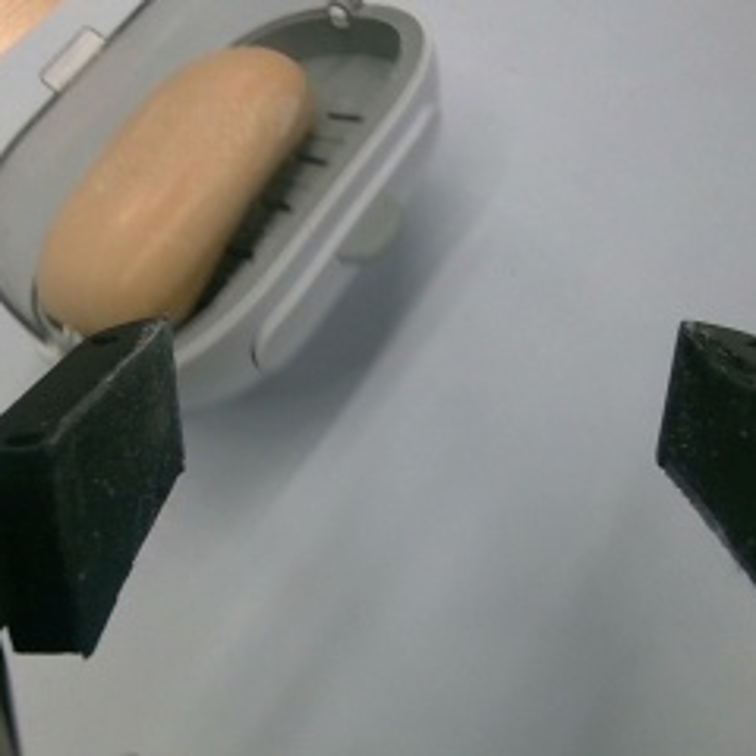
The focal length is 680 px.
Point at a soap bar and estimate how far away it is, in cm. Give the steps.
Location: (174, 177)
Opposite edges: (80, 332), (262, 48)
Span in the image = sqrt((262 - 80)**2 + (332 - 48)**2) = 337 px
Physical span ~ 8.7 cm
Distance = focal length * physical span / span in the image = 680 * 8.7 / 337 = 17.6 cm
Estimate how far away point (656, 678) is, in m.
0.175
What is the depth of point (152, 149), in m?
0.166
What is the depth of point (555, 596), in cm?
18.2
